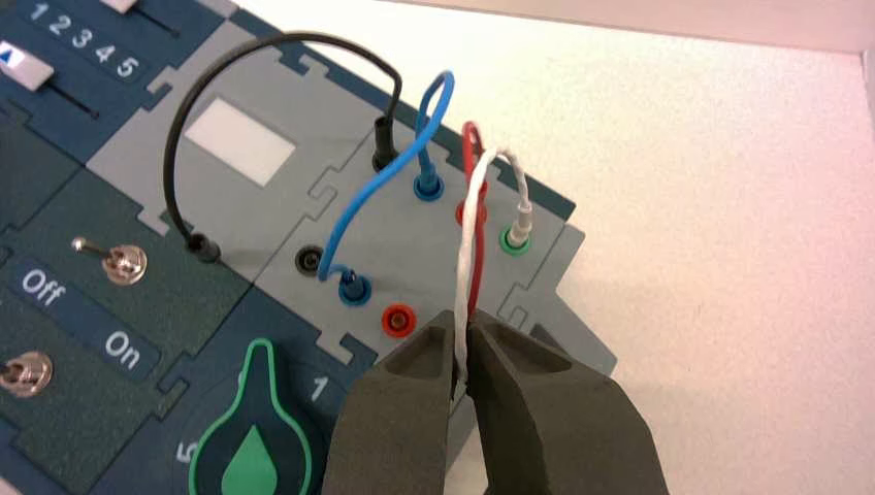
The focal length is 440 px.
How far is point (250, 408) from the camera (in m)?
0.154
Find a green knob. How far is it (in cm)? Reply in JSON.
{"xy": [253, 454], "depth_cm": 15.0}
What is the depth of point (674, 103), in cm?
32.1
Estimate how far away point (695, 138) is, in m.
0.313
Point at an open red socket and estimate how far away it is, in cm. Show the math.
Pixel: (398, 321)
Opposite edges: (381, 321), (416, 321)
Span in the image = 416 - 381 = 35 px
Real span: about 1.5 cm
Distance from the camera = focal length * real span / span in the image = 440 * 1.5 / 35 = 18.9 cm
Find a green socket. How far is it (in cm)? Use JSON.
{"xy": [515, 240], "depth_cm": 18.9}
